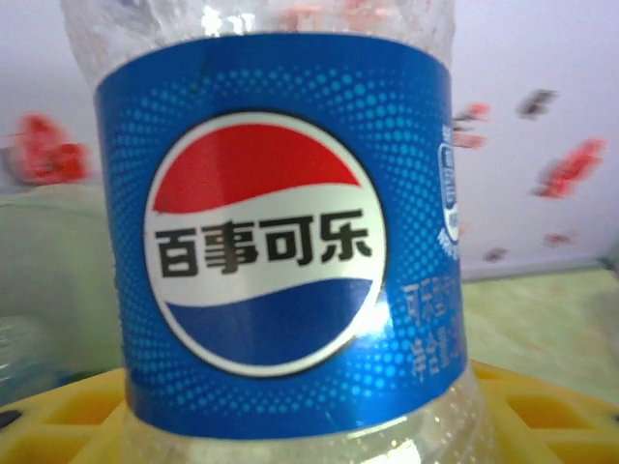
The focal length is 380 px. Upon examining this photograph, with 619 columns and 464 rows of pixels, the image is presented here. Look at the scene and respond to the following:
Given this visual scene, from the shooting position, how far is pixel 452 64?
42.5 centimetres

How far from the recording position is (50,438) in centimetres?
5.9

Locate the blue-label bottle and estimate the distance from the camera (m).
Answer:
(276, 232), 0.052 m

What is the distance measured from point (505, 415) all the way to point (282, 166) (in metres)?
0.055

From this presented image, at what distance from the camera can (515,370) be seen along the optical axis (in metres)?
0.579

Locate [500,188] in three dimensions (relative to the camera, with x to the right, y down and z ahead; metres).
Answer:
(0.300, -0.067, 0.593)

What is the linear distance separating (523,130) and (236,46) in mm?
569

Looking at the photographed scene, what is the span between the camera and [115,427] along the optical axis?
0.061 meters

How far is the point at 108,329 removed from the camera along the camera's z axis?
0.393 metres

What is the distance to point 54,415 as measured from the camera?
6.4 centimetres

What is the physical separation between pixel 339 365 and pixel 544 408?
1.72 inches

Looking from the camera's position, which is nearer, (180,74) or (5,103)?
(180,74)

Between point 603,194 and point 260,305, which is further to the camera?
point 603,194

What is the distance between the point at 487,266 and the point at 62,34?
73.5 centimetres

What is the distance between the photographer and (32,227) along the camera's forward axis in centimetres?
31.2

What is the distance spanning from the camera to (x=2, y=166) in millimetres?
393

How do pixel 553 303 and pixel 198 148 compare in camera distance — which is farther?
pixel 553 303

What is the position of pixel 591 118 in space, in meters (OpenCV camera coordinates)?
(0.397, -0.160, 0.530)
